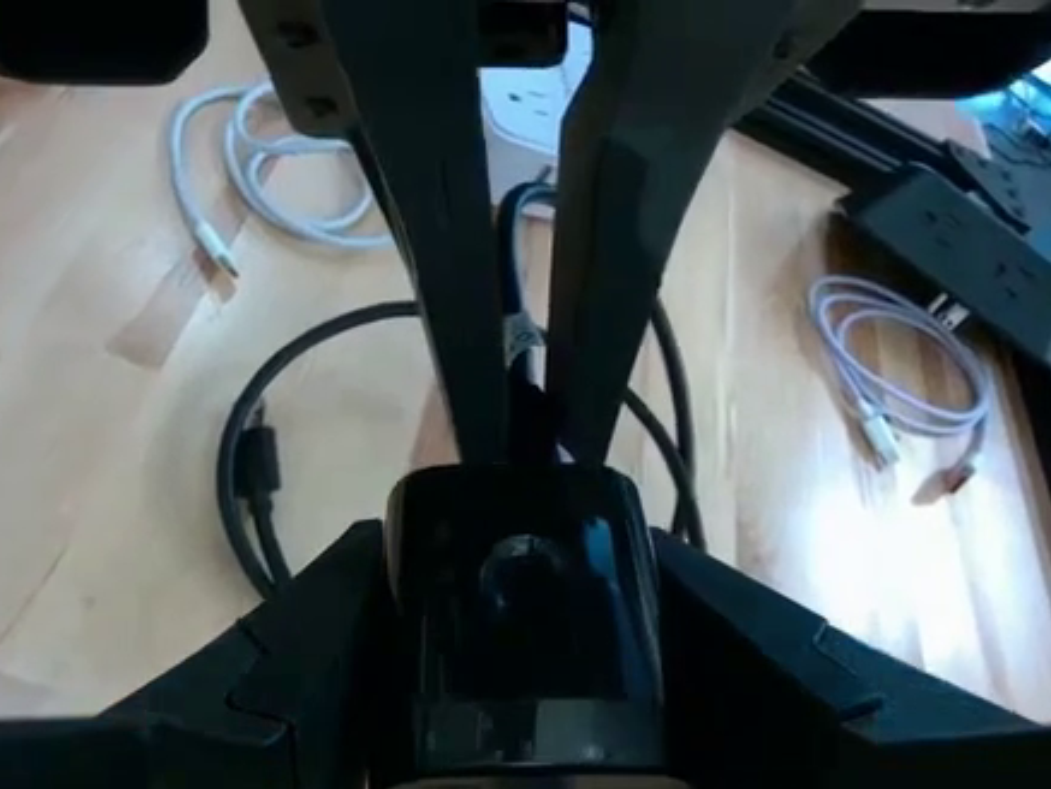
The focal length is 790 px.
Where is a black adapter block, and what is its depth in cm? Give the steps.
Position in the image: (975, 263)
Edges: (940, 291), (997, 216)
Size in pixels = √((997 − 940)² + (291 − 216)²) = 94 px
Physical size ≈ 5.1 cm
Distance = focal length × physical size ÷ size in pixels = 790 × 5.1 ÷ 94 = 42.9 cm
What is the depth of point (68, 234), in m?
0.285
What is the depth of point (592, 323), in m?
0.106
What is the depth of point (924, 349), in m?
0.439
